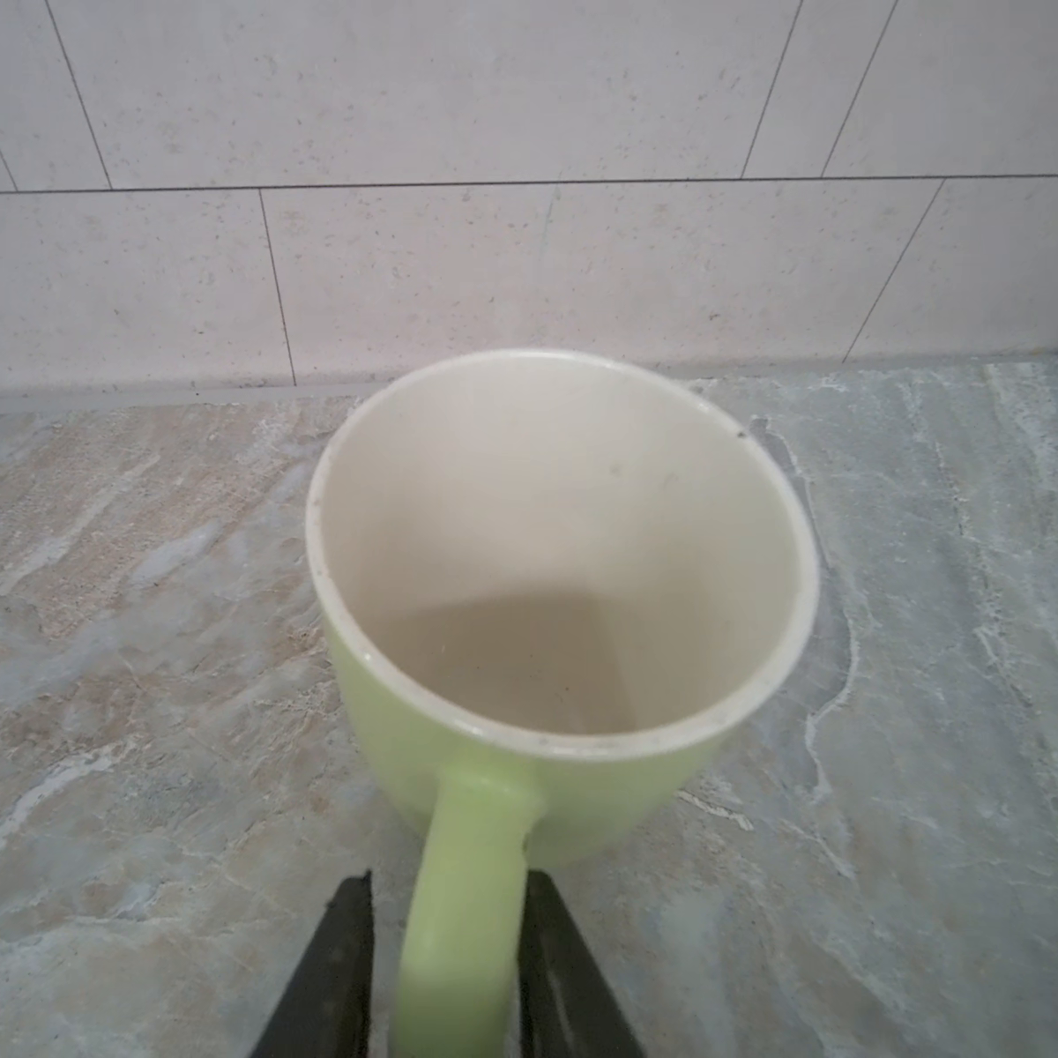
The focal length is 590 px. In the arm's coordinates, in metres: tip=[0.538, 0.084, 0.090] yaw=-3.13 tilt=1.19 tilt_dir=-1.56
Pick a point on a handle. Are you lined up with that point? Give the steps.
Handle: at (470, 883)
Where the gripper would land if lowered straight down: (436, 910)
Gap right in the image ≈ 0.005 m
Gap up in the image ≈ -0.003 m
Image right, in the arm's axes = (cos(yaw), sin(yaw)) = (cos(-3.13), sin(-3.13)) = (-1.000, -0.012)
Image up, in the arm's axes = (-sin(yaw), cos(yaw)) = (0.012, -1.000)
Move = gap right × image right + gap up × image up = 0.005 × (-1.000, -0.012) + (-0.003) × (0.012, -1.000) = (-0.005, 0.003) m
New position = tip + move = (0.538, 0.084) + (-0.005, 0.003) = (0.533, 0.087) m
Length of the move = √((-0.005)² + 0.003²) = 0.006 m
Lined up (within 0.02 m)? 0.006 < 0.02, so yes
